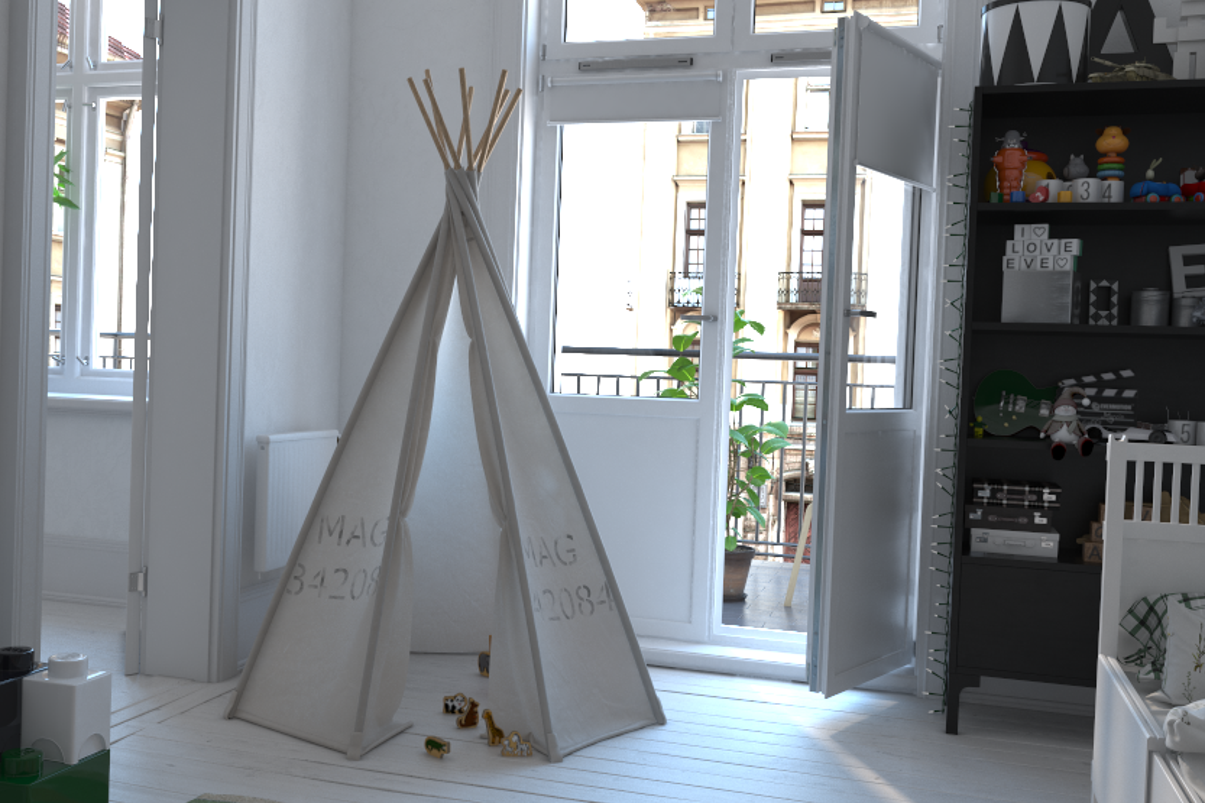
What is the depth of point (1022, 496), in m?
3.420
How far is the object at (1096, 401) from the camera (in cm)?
345.4
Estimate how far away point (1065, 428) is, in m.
3.177
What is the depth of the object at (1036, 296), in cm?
335.2
